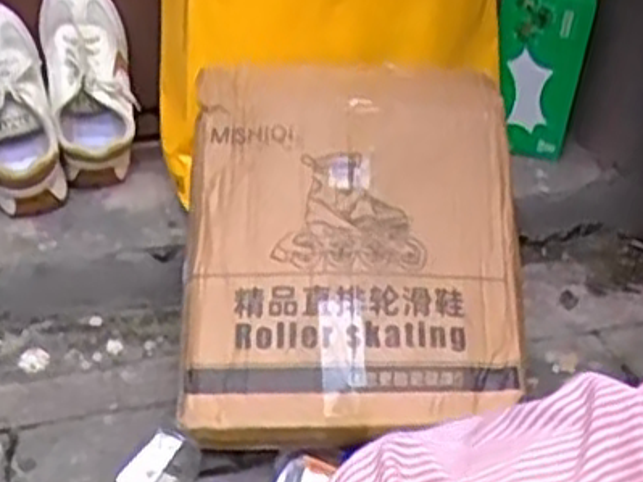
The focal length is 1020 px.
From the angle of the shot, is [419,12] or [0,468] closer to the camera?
[0,468]

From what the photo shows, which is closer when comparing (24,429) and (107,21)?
(24,429)

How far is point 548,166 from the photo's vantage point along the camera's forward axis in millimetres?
1339

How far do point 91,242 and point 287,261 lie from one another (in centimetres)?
32.3

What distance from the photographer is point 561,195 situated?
1.31m

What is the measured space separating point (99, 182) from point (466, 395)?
1.867 ft

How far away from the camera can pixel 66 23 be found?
122.7cm

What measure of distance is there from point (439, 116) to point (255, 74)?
0.640ft

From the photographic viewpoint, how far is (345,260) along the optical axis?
1.02 m

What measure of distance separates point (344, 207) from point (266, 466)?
272 millimetres

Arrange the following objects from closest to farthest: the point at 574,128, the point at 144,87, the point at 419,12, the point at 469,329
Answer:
1. the point at 469,329
2. the point at 419,12
3. the point at 144,87
4. the point at 574,128

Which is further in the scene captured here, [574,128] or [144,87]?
[574,128]

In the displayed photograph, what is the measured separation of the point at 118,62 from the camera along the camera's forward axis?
1257 millimetres

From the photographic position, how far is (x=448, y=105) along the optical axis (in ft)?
3.48

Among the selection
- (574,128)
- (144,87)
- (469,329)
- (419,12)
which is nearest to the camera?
(469,329)

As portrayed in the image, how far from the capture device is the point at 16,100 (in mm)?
1184

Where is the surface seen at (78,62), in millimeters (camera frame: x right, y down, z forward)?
(-285, -209, 1218)

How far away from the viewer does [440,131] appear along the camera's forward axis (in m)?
1.05

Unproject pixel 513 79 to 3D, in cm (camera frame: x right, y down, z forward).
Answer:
(25.0, -21.0, 134.0)

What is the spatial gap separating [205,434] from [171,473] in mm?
66

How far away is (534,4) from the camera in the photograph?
1266 mm

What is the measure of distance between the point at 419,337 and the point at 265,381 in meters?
0.16

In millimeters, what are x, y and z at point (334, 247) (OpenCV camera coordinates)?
(13, 7, 1020)
